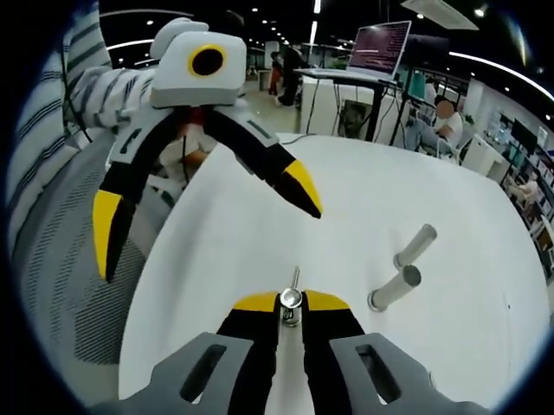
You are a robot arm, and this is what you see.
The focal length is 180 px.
What distance separates the spot at pixel (x=272, y=245) from the camera? Say it as you would aloud. -> Twenty-one centimetres
How far does the spot at pixel (x=383, y=118) lie from the point of view of this shot? Say it as you would aloud. -> One hundred fifty-two centimetres
From the camera, how far is the spot at pixel (x=260, y=274)? Say it as you would aloud. -> Eighteen centimetres
